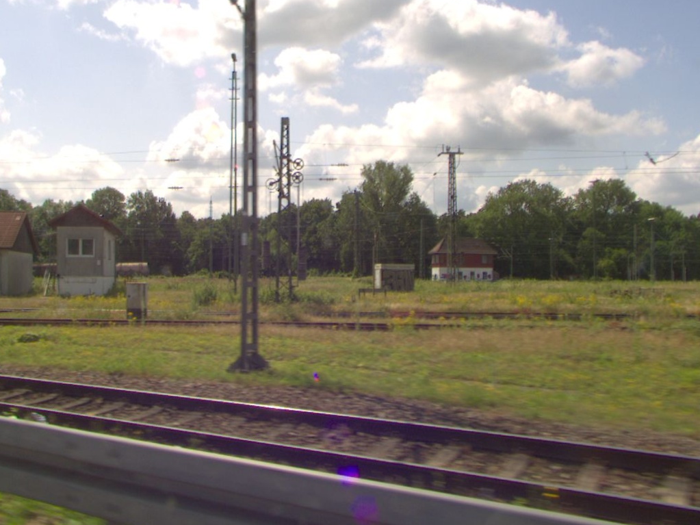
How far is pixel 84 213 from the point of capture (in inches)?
1755

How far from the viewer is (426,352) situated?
13255mm

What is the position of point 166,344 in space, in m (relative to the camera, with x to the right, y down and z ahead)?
(-3.99, 1.72, 14.27)

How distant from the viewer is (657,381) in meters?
10.7

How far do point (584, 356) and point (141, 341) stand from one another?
29.8 feet

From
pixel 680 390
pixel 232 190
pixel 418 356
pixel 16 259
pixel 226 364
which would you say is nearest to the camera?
pixel 680 390

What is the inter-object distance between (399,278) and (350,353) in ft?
152

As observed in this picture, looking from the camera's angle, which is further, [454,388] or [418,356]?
[418,356]

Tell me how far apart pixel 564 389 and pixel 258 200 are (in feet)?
17.8

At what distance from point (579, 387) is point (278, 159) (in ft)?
71.0

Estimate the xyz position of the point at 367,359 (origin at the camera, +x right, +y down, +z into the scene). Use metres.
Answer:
(0.29, 1.72, 12.51)

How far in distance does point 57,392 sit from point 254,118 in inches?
203

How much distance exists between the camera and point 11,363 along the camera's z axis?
11.3 meters

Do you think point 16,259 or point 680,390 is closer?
point 680,390

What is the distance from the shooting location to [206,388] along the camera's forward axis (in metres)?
9.42

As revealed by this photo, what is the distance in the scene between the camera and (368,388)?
9349mm

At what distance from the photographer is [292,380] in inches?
376

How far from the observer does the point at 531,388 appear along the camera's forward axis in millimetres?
10349

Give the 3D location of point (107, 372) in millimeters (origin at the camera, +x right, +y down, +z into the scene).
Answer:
(-3992, 1731, 10653)

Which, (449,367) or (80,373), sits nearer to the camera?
(80,373)

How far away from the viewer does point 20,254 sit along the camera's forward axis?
5151cm

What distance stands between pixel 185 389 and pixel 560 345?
7.44 m

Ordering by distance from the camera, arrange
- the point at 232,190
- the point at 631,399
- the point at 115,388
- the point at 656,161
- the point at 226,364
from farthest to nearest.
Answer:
the point at 232,190 > the point at 656,161 > the point at 226,364 > the point at 631,399 > the point at 115,388
